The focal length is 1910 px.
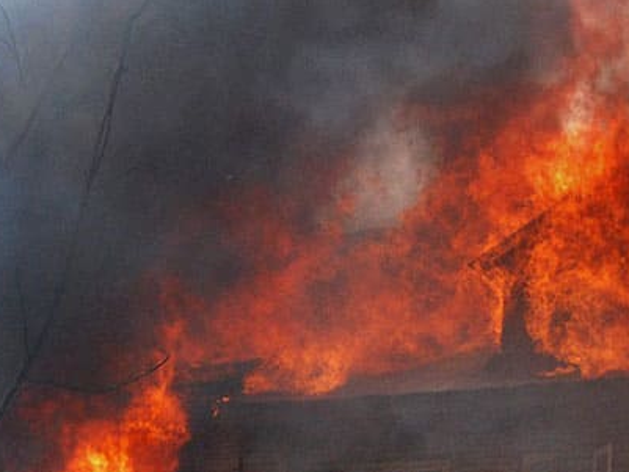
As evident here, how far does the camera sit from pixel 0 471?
2189cm

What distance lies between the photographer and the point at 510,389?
1985 centimetres

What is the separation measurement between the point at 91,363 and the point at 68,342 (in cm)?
38

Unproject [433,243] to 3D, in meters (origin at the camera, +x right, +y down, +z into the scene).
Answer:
(1.33, 0.09, 21.26)

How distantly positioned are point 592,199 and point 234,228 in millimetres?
3975

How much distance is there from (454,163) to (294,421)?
3351mm

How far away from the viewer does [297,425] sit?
2107cm

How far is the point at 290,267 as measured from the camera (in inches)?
839

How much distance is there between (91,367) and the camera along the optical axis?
834 inches

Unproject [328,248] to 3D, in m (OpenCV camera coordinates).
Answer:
(0.16, 0.14, 21.32)

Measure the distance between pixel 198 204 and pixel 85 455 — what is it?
3.10m

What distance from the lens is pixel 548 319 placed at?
20420 millimetres

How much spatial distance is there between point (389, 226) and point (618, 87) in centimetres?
301

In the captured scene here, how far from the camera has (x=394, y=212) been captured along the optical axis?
21363mm

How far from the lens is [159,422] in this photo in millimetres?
21495

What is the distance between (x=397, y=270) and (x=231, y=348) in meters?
2.05

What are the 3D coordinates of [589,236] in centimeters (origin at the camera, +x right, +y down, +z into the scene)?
(293, 0, 2027)

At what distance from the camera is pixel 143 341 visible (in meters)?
21.2
